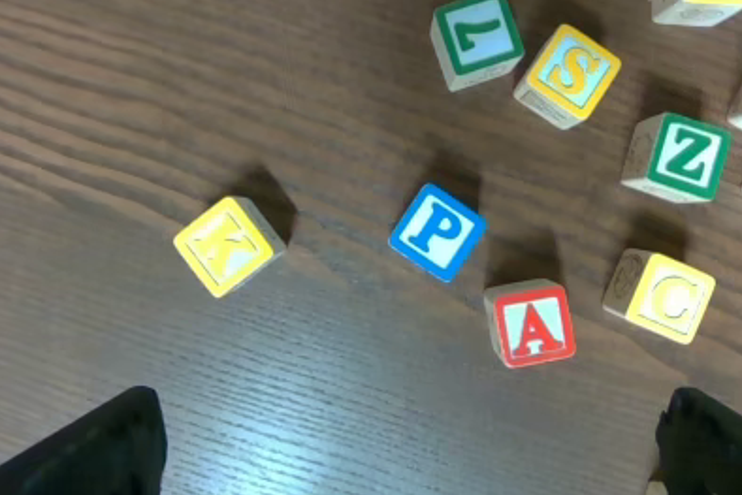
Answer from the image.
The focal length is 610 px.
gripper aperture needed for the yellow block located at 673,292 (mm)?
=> Roughly 29 mm.
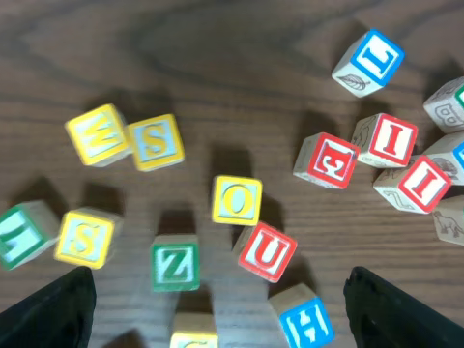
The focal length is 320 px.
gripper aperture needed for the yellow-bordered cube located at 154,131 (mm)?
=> Roughly 30 mm.
